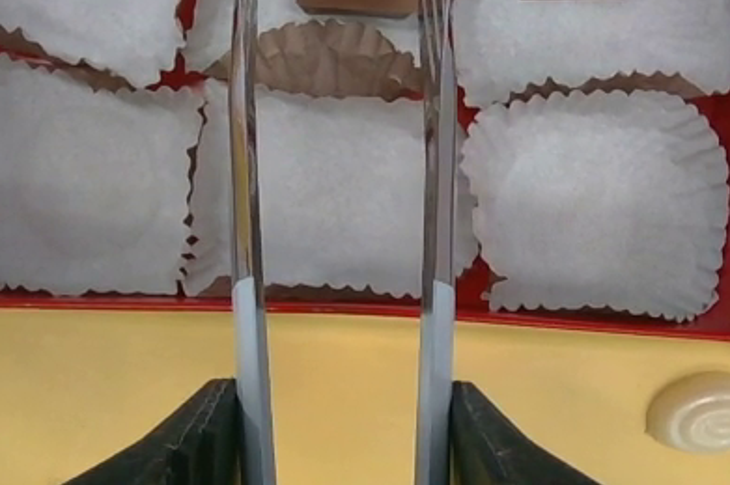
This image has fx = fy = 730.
From the fingertips, how far forward (along the gripper axis) is the yellow tray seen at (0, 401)?
A. 2.7 cm
B. 5.2 cm
Answer:
B. 5.2 cm
Does the yellow tray appear on the right-hand side relative to the gripper?
A. No
B. Yes
Answer:
A. No
